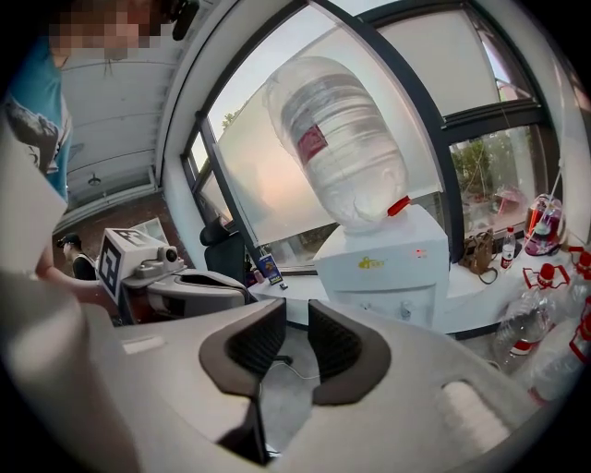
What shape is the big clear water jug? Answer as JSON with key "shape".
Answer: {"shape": "cylindrical"}
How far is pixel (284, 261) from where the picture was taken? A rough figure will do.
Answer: 152 centimeters.
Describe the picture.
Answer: A fisheye view past a gripper's dark jaws shows a white water dispenser with a large clear jug on top, standing by windows, with empty plastic bottles to the right and a person partly visible on the left.
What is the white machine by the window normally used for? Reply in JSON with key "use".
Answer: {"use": "dispensing drinking water"}
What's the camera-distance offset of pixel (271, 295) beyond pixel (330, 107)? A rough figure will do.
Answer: Approximately 90 centimeters.
